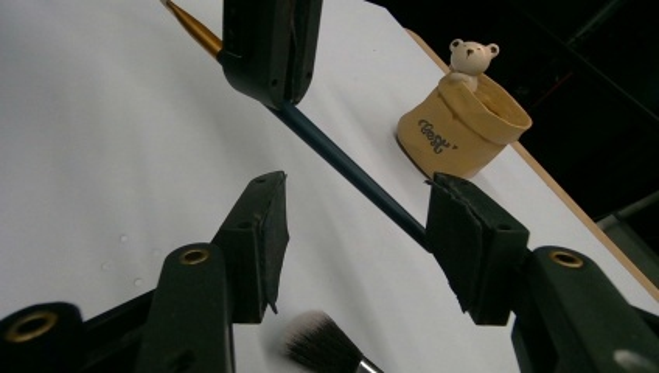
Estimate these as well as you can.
farther from camera (the tan pot vs the black makeup brush @ <319, 345>): the tan pot
length (the tan pot): 0.098 meters
width of the tan pot: 0.070 meters
